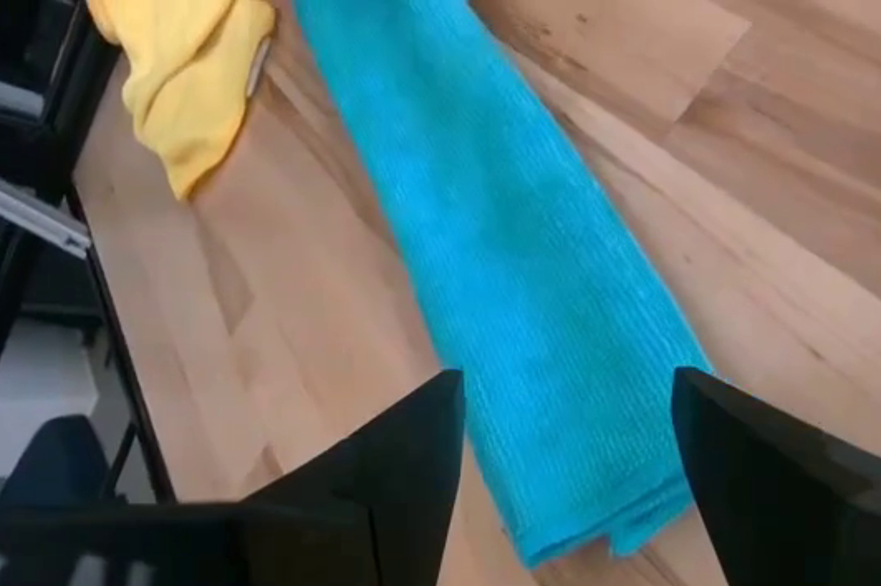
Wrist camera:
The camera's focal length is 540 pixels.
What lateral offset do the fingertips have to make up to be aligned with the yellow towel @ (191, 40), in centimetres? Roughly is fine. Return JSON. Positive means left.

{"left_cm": 23}

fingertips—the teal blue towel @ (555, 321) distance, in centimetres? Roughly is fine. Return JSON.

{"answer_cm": 7}

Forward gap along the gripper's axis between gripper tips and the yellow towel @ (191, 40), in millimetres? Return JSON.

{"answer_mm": 297}

